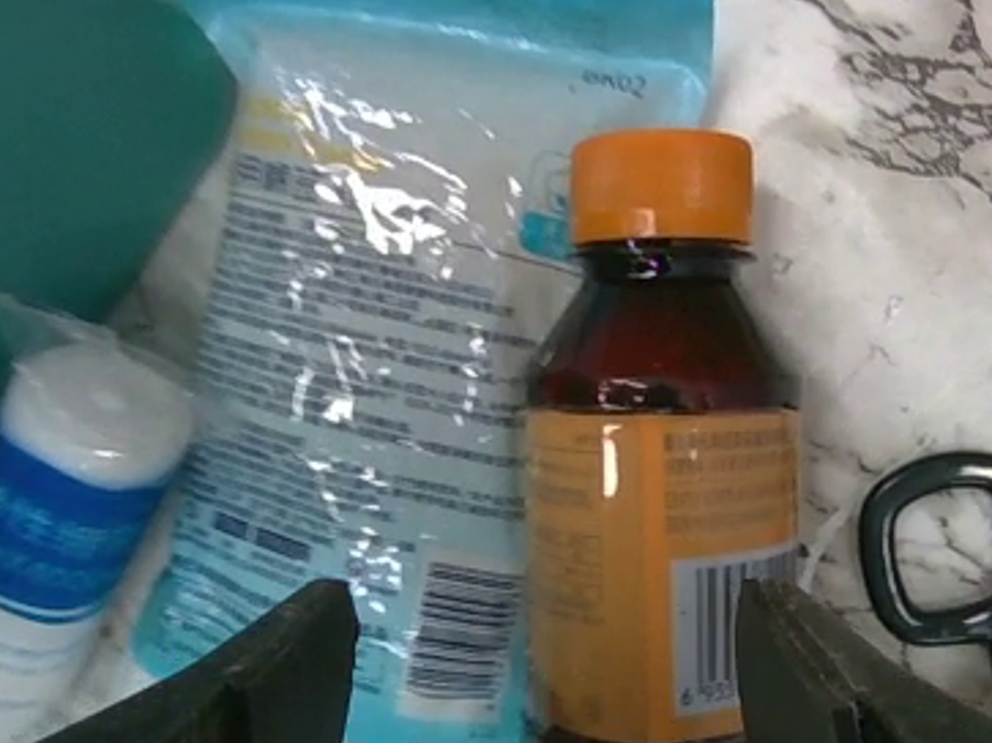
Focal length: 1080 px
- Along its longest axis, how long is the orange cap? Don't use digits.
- One inch
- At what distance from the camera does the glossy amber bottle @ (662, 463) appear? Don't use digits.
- Six inches
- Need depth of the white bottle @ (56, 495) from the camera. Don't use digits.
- Seven inches
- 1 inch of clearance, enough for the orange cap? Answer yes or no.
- Yes
